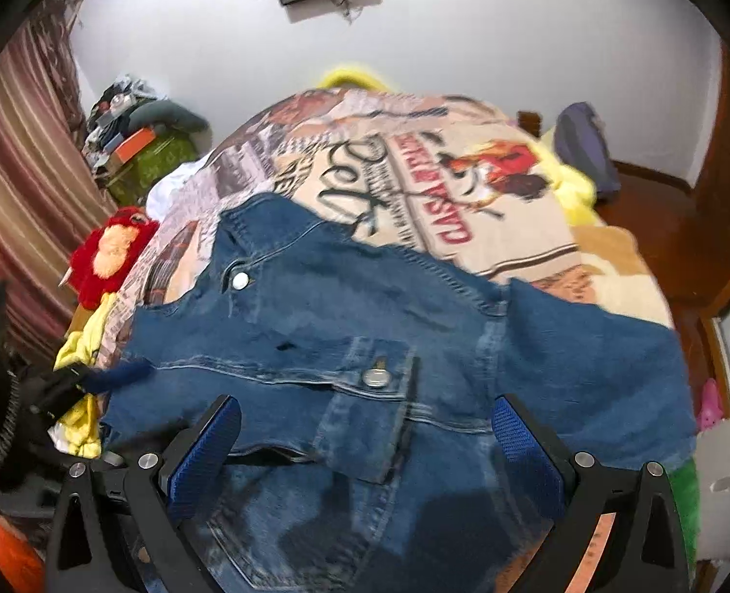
Depth-wise, the printed bedspread @ (459, 185) or the dark bag @ (583, 148): which comes first? Answer in a sentence.
Answer:
The printed bedspread is closest.
Depth-wise, pixel (248, 129) or the chest pocket @ (367, 408): which comes first? Answer in a sentence.
Answer:
The chest pocket @ (367, 408) is closest.
Depth-wise, pixel (252, 283) or pixel (253, 517): which comes first? Answer in a sentence.
Answer:
Pixel (253, 517) is closest.
Depth-wise, pixel (560, 415) or pixel (374, 355): which comes first? Answer in a sentence.
Answer:
Pixel (560, 415) is closest.
Depth-wise, pixel (427, 135) or pixel (384, 338): which comes first? Answer in a sentence.
Answer:
Pixel (384, 338) is closest.
Measure the straight-line distance from the chest pocket @ (367, 408) to the printed bedspread @ (459, 185). Answer in inches. Round it. Tell me briefly.
Answer:
12 inches or so.
